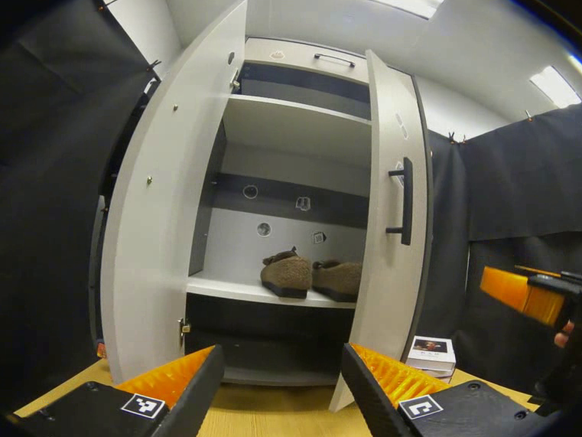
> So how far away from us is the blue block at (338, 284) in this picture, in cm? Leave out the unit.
no blue block in view
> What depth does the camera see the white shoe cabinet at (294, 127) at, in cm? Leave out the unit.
61
